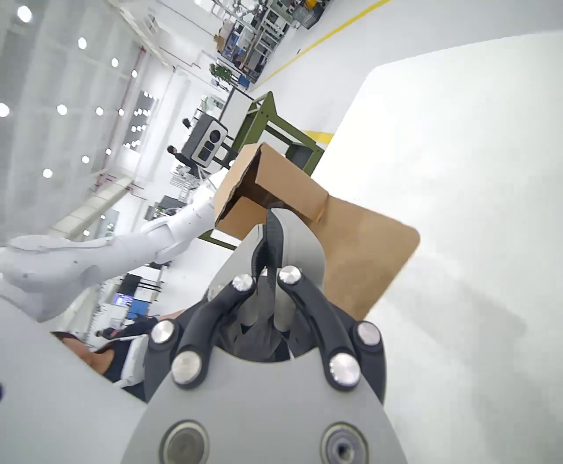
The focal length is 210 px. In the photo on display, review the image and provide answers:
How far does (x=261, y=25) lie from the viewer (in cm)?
392.8

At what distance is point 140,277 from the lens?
3.889 m

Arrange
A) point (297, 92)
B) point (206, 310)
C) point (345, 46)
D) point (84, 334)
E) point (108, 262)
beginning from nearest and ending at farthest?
point (206, 310), point (108, 262), point (345, 46), point (297, 92), point (84, 334)

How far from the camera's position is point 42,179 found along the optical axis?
3.614m

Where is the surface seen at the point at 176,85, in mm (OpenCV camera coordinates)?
(-2343, -3260, 4983)

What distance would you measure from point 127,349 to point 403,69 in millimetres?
1139

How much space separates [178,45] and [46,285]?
6417mm

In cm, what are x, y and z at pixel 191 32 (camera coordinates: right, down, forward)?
(-173.4, -396.3, 424.3)

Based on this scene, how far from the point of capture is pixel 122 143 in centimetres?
503.8

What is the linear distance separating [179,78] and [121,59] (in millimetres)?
1261

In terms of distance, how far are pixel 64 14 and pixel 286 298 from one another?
5.423m

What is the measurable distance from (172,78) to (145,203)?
10.088ft

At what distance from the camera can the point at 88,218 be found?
13.563 feet

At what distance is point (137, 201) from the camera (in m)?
4.960

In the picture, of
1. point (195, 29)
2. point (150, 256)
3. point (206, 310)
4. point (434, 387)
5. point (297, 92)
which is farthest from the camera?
point (195, 29)

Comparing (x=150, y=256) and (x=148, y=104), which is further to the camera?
(x=148, y=104)

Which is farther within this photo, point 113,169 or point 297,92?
point 113,169

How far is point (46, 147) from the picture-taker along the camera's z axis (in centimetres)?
349.8

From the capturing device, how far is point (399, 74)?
0.470 m

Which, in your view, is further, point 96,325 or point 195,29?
point 195,29

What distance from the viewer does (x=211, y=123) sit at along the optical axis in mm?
278

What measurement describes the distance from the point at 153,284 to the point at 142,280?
8.15 inches

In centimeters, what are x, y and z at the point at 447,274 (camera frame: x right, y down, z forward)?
(23.8, 7.4, 27.0)
